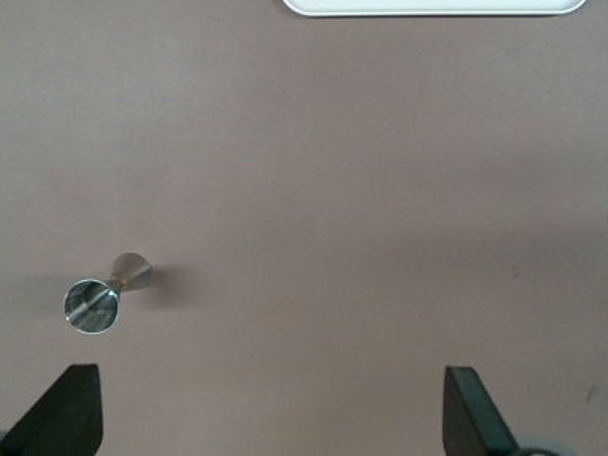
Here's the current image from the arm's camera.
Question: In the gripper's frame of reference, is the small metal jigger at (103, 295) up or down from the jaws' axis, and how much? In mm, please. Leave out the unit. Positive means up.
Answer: -67

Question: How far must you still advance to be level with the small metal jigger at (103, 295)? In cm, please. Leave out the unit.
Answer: 33.6

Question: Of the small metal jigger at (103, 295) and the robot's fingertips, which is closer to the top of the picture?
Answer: the small metal jigger at (103, 295)

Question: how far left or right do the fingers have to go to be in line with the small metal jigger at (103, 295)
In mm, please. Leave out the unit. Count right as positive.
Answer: -169

